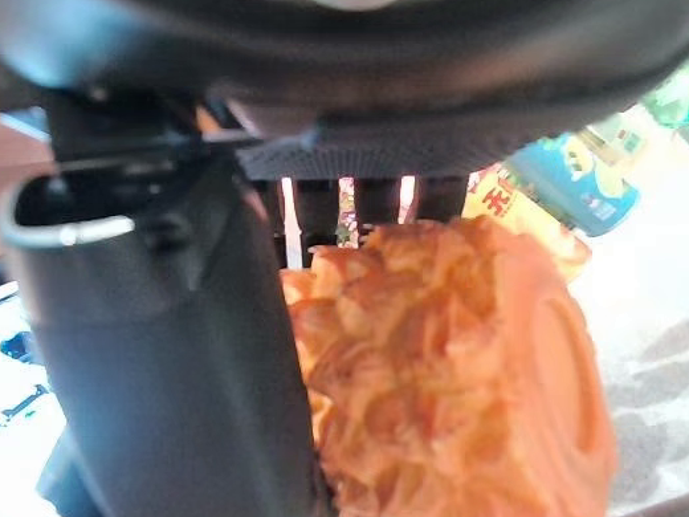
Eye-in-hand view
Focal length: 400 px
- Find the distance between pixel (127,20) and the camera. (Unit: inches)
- 1.6 in.
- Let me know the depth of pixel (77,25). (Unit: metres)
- 0.042 m.
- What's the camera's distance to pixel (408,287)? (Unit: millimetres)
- 86 mm.
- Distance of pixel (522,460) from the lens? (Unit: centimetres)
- 7.3 cm.
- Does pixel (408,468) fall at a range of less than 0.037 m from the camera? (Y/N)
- N.
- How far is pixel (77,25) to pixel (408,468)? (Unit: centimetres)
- 8.3 cm.
